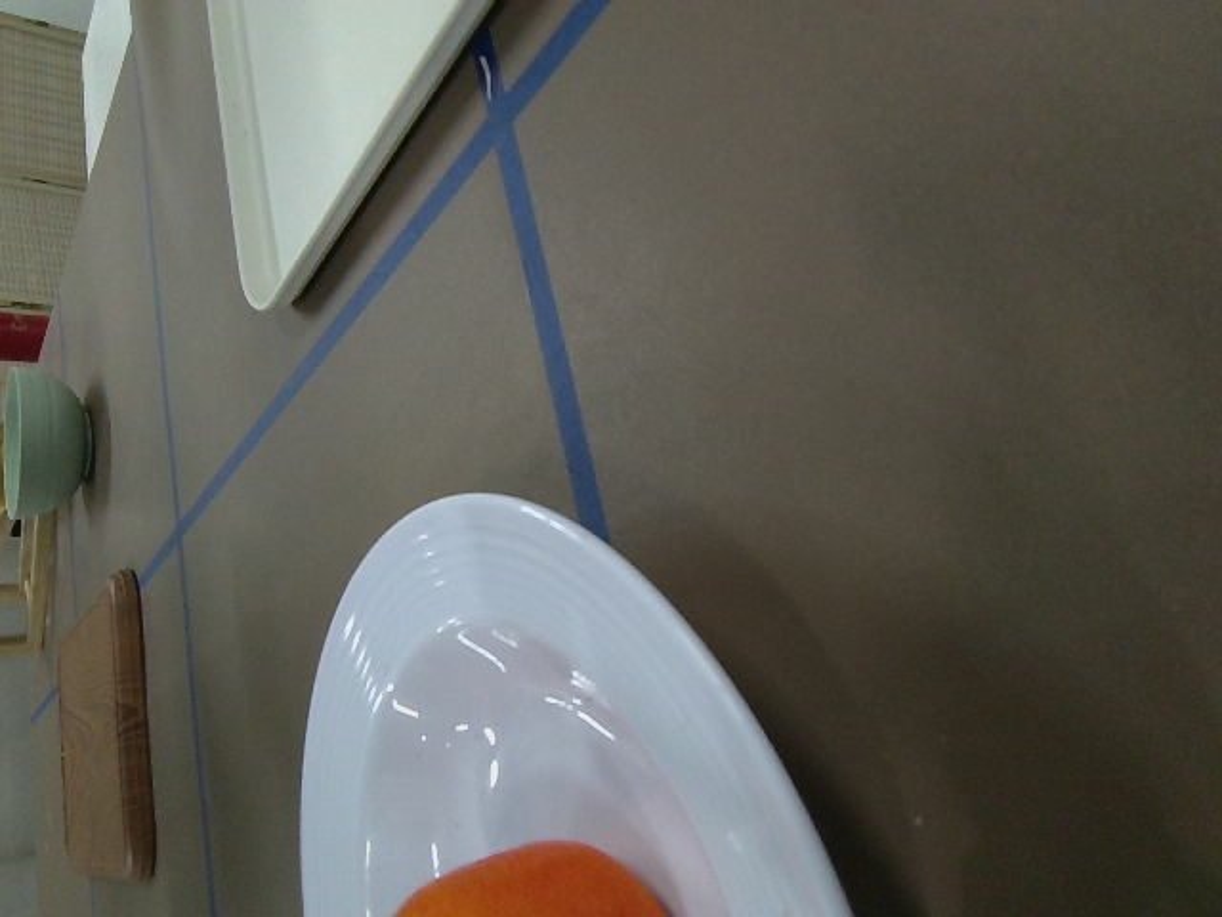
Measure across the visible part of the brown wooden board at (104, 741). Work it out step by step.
True size: about 20.2 cm
Endpoints: (96, 600), (113, 876)
Size in the image = sqrt((113 - 96)^2 + (876 - 600)^2) = 277 px
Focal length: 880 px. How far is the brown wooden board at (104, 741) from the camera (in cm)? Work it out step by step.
Depth = focal length * true size / size in the image = 880 * 20.2 / 277 = 64.2 cm
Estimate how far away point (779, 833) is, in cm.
13.5
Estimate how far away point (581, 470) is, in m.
0.23
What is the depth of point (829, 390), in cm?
17.1
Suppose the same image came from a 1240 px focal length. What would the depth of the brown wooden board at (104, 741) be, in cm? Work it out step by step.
Depth = focal length * true size / size in the image = 1240 * 20.2 / 277 = 90.4 cm
